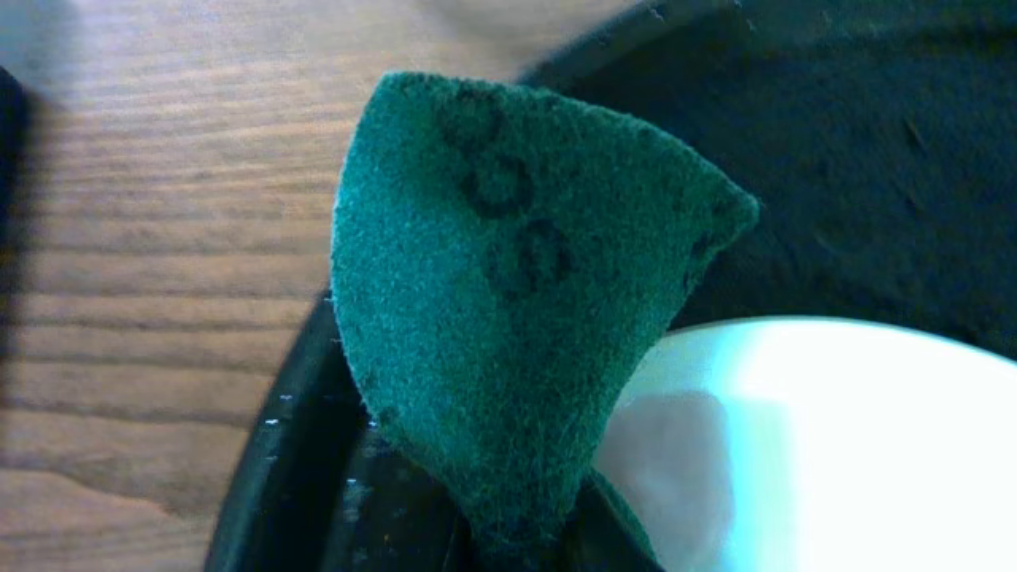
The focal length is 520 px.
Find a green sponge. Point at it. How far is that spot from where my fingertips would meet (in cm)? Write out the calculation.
Where the fingertips would meet: pixel (507, 469), depth ~ 9.5 cm
Green sponge: pixel (537, 220), depth ~ 6.7 cm
Ahead = object depth - fingertip depth = 6.7 - 9.5 = -2.8 cm
Right of the fingertips ~ 0.4 cm
Down from the fingertips ~ -4.2 cm
Distance = sqrt(ahead**2 + right**2 + down**2) = sqrt((-2.8)**2 + 0.4**2 + (-4.2)**2) = 5.1 cm
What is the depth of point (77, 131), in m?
0.163
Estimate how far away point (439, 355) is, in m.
0.067
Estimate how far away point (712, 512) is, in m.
0.114
